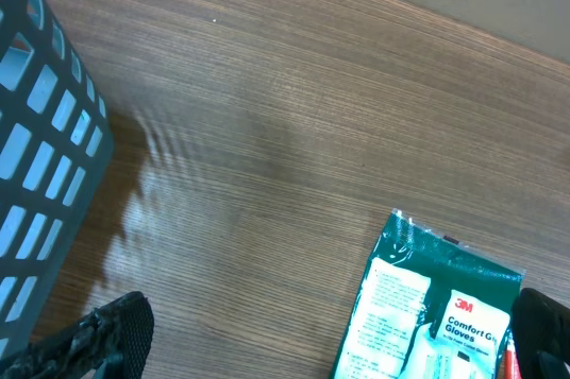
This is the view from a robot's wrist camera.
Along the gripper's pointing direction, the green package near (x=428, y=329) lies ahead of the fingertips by 13.1 cm.
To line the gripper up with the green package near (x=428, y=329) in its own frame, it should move 7.8 cm to the right and 15.5 cm down.
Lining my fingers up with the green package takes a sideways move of 7.8 cm to the right.
